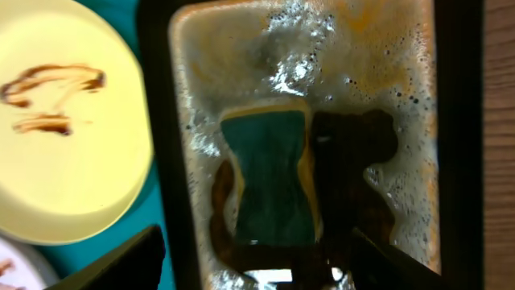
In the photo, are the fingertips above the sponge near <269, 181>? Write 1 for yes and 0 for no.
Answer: 0.
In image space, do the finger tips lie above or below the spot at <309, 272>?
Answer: The finger tips appear above the spot at <309, 272> in the frame.
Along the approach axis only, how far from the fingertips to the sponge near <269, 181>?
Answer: It's 70 mm.
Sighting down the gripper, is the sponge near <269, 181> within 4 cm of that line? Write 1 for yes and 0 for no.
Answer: 1
